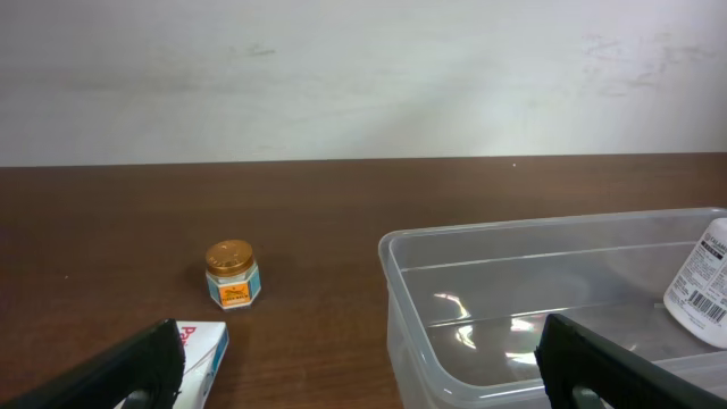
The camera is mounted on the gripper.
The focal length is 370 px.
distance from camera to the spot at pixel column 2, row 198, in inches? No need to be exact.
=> 19 in.
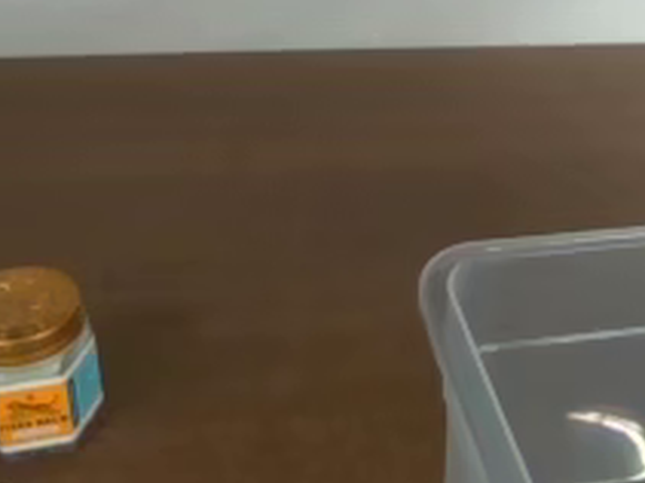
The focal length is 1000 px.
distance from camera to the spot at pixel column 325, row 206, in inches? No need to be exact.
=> 18 in.
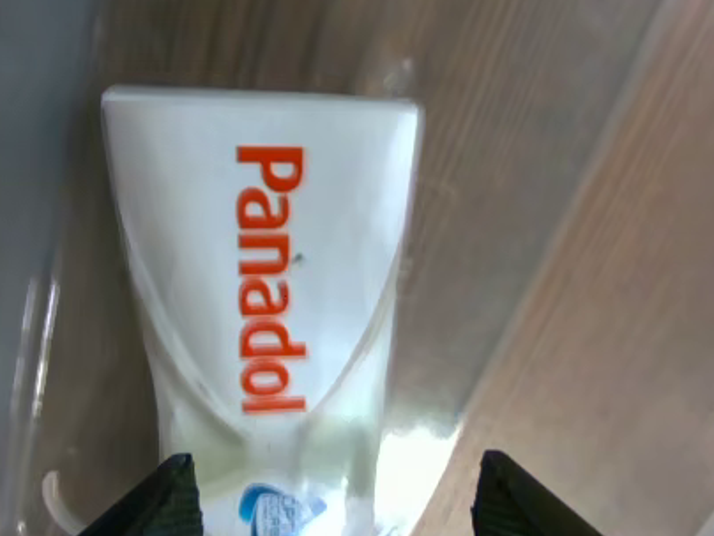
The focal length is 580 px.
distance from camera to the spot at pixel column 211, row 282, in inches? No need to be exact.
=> 3 in.
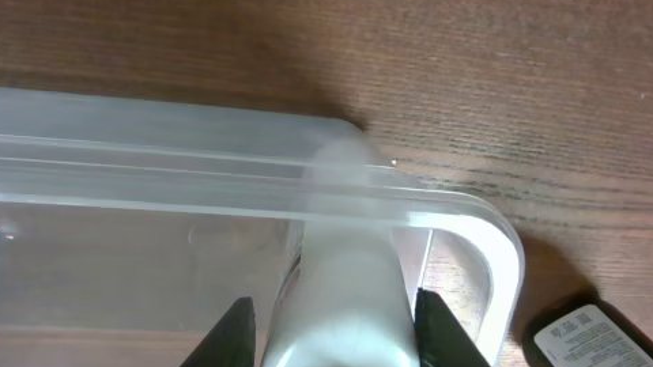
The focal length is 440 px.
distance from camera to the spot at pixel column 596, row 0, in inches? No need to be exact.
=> 7 in.
